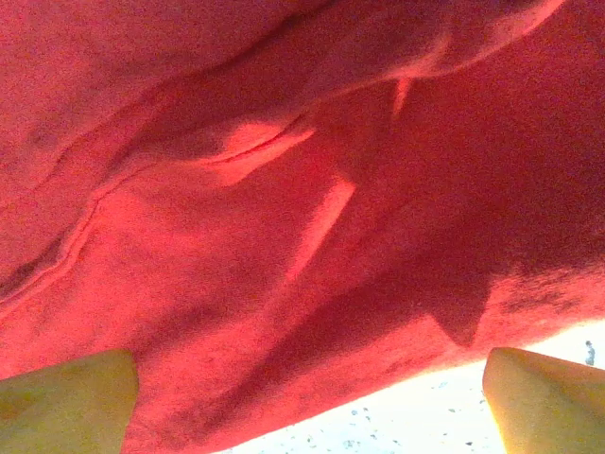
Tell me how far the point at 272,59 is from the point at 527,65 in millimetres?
65

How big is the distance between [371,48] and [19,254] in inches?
6.82

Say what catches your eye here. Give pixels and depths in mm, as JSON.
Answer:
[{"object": "red shirt", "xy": [284, 189], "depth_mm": 116}]

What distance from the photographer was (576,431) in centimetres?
6.4

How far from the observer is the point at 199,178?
11.9 centimetres

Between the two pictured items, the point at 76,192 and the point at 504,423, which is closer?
the point at 504,423

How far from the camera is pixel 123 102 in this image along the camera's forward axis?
12.3 cm

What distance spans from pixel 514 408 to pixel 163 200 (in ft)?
0.39

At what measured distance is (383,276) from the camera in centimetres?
11.3

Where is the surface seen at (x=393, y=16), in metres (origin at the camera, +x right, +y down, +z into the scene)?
(0.022, -0.052, 0.090)

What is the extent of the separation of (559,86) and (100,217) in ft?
0.48

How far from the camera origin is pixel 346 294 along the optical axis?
11.9 cm

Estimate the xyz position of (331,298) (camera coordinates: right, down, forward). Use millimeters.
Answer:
(9, 22, 122)

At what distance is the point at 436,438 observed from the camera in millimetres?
127

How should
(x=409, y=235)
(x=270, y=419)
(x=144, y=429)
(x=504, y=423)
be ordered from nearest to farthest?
(x=504, y=423)
(x=409, y=235)
(x=270, y=419)
(x=144, y=429)

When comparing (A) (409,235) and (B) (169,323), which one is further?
(B) (169,323)

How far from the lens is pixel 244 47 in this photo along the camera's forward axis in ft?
0.35

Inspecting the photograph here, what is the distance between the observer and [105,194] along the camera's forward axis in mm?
132
